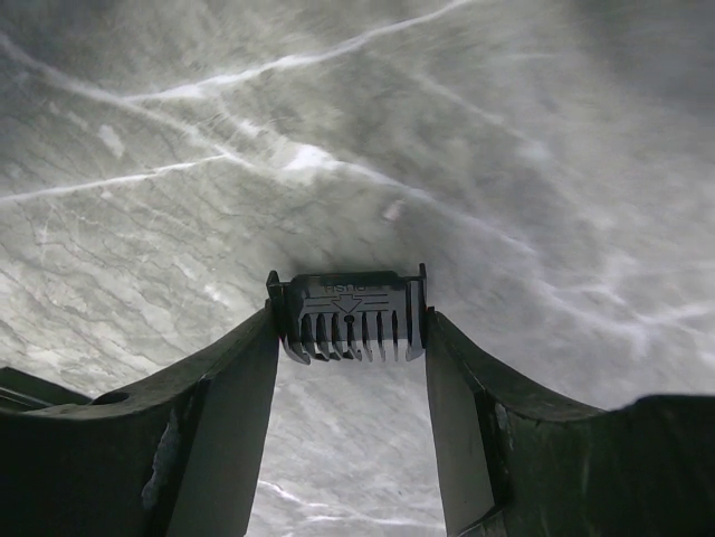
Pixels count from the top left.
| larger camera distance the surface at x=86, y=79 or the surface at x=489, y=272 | The surface at x=489, y=272 |
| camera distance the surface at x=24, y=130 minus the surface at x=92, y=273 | -0.029 m |
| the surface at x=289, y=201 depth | 0.136 m |
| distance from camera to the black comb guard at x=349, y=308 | 0.141 m |
